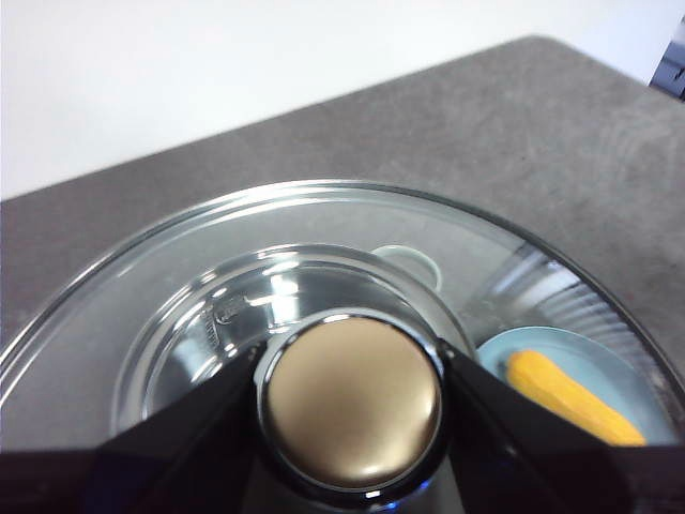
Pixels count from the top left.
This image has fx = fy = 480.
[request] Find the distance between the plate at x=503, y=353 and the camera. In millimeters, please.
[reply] About 485 millimeters
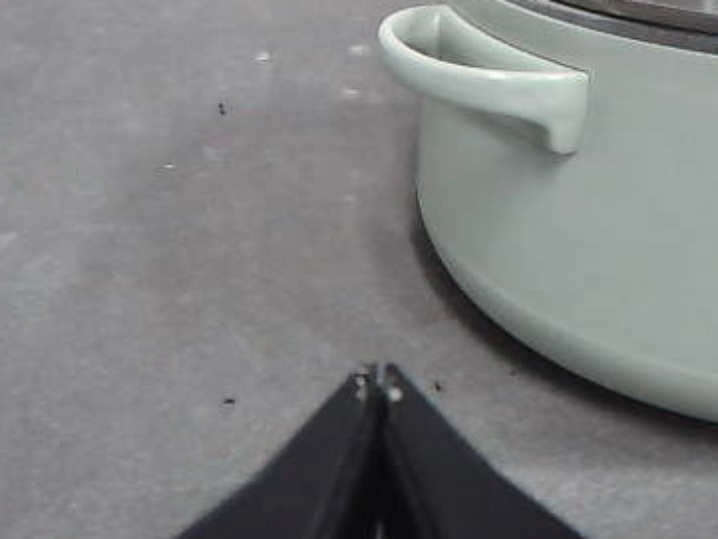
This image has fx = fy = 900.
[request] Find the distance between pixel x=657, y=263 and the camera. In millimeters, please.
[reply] About 252 millimeters
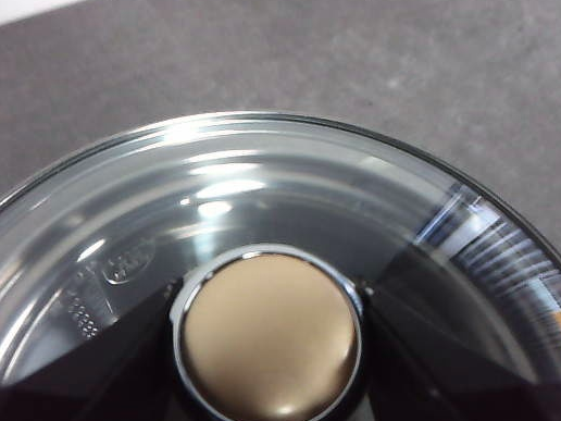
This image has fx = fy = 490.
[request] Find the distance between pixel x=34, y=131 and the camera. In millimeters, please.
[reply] About 416 millimeters
